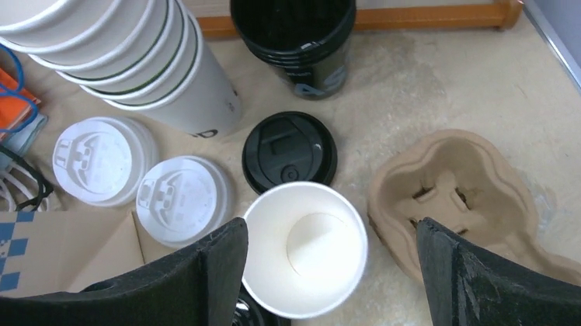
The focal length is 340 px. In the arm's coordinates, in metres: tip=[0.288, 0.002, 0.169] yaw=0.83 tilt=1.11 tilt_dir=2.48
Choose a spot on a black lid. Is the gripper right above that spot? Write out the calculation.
Black lid: at (289, 150)
Where the gripper would land: (359, 243)
Offset right in the image ≈ -0.059 m
Offset up in the image ≈ 0.080 m
Image right, in the arm's axes = (cos(yaw), sin(yaw)) = (cos(0.83), sin(0.83)) = (0.675, 0.738)
Image up, in the arm's axes = (-sin(yaw), cos(yaw)) = (-0.738, 0.675)
Move = offset right * image right + offset up * image up = -0.059 * (0.675, 0.738) + 0.080 * (-0.738, 0.675) = (-0.099, 0.010) m
Target = tip + move = (0.288, 0.002) + (-0.099, 0.010) = (0.189, 0.012) m
Length of the move = sqrt((-0.099)^2 + 0.010^2) = 0.100 m
Lined up (within 0.02 m)? 0.100 >= 0.02, so no
